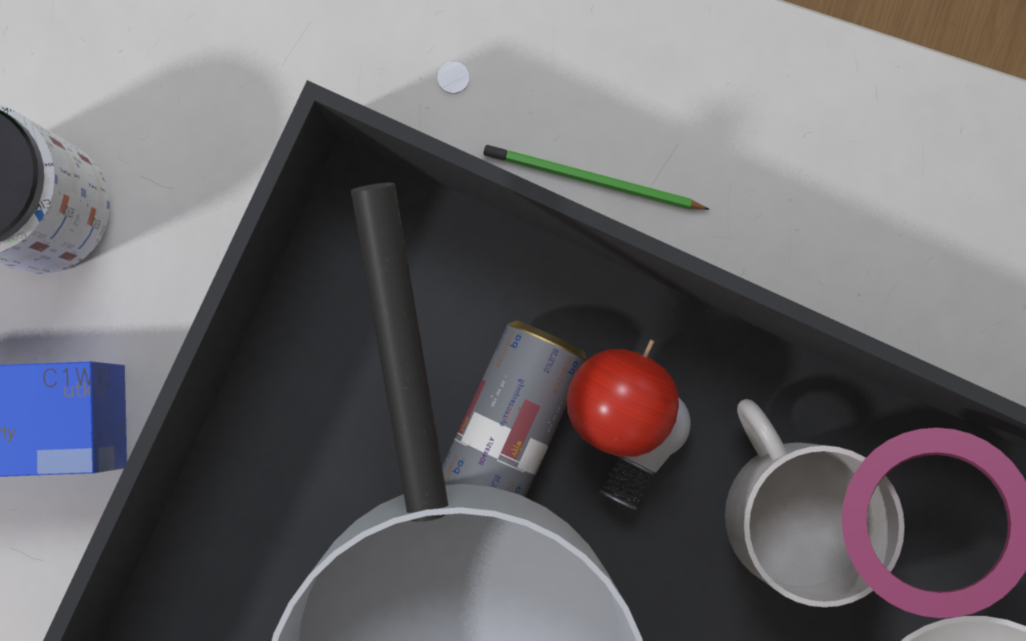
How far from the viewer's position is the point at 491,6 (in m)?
0.981

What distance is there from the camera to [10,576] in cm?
96.2

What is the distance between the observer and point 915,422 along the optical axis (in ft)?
3.160

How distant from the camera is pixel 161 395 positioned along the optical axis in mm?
848

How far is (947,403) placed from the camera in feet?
2.981

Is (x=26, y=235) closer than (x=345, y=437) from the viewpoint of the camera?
Yes

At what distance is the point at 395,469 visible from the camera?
37.87 inches

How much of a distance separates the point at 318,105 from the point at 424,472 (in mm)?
224

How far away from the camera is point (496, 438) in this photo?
910 millimetres

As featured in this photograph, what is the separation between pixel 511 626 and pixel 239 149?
0.341 metres

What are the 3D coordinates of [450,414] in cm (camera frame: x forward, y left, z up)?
(96.4, 3.9, -5.8)

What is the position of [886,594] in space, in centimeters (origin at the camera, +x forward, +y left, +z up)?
(84.6, -20.4, -15.0)

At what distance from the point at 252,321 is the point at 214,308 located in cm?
11.7

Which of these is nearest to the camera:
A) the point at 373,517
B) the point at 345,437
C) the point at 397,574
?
the point at 373,517

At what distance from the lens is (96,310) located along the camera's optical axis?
3.184 ft

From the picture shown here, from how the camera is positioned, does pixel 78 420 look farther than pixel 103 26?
No

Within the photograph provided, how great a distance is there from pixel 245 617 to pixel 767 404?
349 mm

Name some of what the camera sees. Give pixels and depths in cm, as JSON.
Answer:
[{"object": "coin", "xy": [453, 77], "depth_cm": 97.6}, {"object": "can", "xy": [514, 411], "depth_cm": 91.1}]
